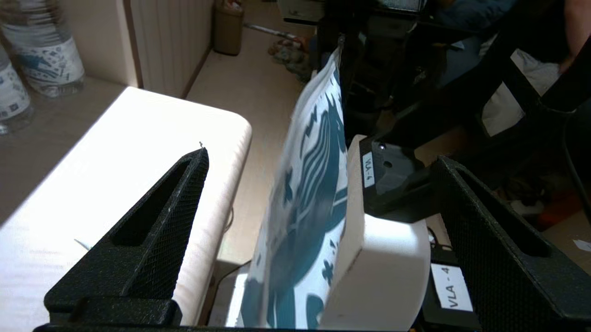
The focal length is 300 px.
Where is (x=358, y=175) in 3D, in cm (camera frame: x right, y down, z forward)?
(6.0, 0.5, 28.5)

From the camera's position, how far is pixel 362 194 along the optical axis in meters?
0.263

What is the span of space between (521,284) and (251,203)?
1183 mm

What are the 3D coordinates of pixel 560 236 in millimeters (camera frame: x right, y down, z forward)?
(1087, 272, 1218)

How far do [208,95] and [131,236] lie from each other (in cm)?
157.6

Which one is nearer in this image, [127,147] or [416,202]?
[416,202]

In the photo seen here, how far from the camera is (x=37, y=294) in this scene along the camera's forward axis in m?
0.277

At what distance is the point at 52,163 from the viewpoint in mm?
360

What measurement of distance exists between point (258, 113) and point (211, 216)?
128.7 cm

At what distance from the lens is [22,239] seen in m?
0.302

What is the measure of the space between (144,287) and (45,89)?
483 mm

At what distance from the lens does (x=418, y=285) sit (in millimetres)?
259

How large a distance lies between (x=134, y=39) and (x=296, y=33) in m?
2.010

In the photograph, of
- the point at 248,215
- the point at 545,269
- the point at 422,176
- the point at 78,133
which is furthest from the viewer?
the point at 248,215

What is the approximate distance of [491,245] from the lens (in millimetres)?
83

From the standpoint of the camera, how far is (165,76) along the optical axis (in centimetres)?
124.1

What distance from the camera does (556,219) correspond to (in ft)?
4.797

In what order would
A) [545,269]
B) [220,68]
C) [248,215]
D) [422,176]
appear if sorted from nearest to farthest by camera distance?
1. [545,269]
2. [422,176]
3. [248,215]
4. [220,68]

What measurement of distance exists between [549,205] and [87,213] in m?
1.969

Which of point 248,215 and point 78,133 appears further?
point 248,215

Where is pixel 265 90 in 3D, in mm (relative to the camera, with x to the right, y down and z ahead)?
(-175, -471, 1751)

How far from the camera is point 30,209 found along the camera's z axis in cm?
32.1

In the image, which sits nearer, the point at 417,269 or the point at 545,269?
the point at 545,269
